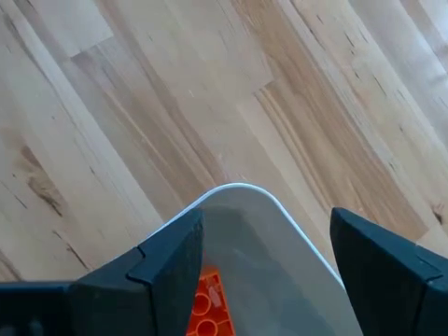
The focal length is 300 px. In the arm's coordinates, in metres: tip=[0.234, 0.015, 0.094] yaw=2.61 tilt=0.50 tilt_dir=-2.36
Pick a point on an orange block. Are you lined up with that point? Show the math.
Orange block: pixel (206, 308)
Spot straight below the gripper: (236, 213)
Gap right in the picture ≈ -0.020 m
Gap up in the picture ≈ -0.058 m
Picture right, in the arm's axes = (cos(yaw), sin(yaw)) = (cos(2.61), sin(2.61)) = (-0.862, 0.507)
Picture up, in the arm's axes = (-sin(yaw), cos(yaw)) = (-0.507, -0.862)
Move = gap right × picture right + gap up × picture up = -0.020 × (-0.862, 0.507) + (-0.058) × (-0.507, -0.862) = (0.047, 0.040) m
Goal = tip + move = (0.234, 0.015) + (0.047, 0.040) = (0.281, 0.055) m
Distance to move = √(0.047² + 0.040²) = 0.062 m
Lined up (within 0.02 m)? 0.062 ≥ 0.02, so no
